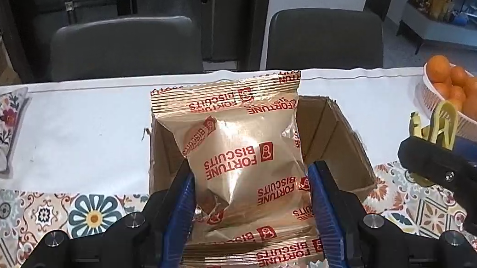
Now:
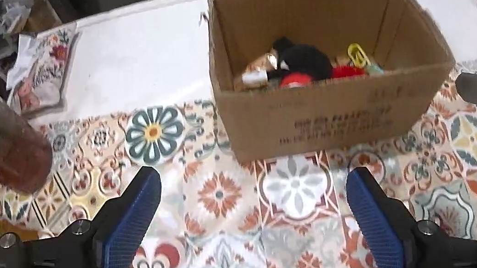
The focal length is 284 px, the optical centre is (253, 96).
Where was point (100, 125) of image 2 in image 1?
[44, 203]
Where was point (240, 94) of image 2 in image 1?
hidden
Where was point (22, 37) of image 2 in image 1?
out of view
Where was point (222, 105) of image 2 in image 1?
hidden
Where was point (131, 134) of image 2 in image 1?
[74, 217]
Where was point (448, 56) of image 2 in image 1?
[371, 178]
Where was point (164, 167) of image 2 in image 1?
hidden
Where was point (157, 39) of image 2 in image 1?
[102, 123]
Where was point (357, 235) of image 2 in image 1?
out of view
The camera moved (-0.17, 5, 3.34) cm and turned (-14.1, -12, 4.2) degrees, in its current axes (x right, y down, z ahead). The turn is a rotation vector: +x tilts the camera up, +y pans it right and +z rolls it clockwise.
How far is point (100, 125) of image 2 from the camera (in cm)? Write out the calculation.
In image 1: (44, 203)
Lens distortion: too large to triangulate
Depth ≈ 40.9 cm
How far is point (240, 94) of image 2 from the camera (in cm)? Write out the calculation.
In image 1: hidden, so can't triangulate
Depth ≈ 22.7 cm
